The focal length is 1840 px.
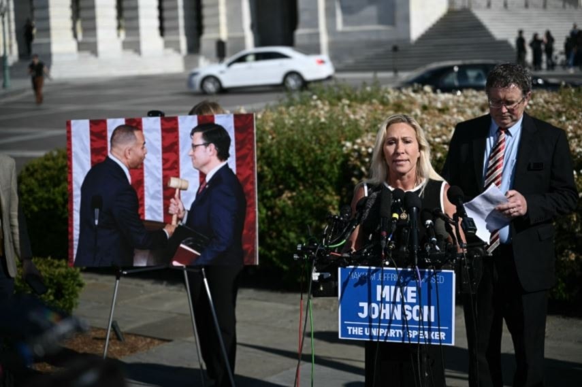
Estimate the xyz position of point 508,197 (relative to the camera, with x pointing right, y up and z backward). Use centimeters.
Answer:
(115, -2, -972)

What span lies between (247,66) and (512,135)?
61.0 meters

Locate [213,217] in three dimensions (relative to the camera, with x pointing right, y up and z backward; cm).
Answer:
(-54, -17, -1277)

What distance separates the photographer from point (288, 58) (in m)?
71.4

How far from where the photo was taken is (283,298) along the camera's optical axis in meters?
19.0

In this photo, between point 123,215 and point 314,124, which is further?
point 314,124

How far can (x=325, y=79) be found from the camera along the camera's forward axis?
241 feet

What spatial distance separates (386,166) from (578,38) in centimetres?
6791

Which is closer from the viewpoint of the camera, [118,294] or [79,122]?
[79,122]

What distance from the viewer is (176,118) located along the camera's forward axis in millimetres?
12992

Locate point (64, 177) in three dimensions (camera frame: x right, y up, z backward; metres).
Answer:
(-2.63, 0.18, -21.41)

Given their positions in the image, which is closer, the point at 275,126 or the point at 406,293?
the point at 406,293

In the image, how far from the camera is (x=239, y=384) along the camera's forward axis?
13.5 meters

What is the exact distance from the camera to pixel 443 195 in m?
9.93

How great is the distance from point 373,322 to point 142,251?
14.6 feet

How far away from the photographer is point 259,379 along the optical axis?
13750mm

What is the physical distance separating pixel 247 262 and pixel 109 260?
1043 mm

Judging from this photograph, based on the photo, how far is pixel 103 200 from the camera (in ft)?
43.1

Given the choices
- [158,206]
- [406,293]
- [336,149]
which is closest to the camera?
[406,293]

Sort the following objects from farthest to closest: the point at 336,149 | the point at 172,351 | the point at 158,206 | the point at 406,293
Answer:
the point at 336,149 > the point at 172,351 > the point at 158,206 > the point at 406,293

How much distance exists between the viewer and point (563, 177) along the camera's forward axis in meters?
10.3

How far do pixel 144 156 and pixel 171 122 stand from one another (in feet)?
1.07

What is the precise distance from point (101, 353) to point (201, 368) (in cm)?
306
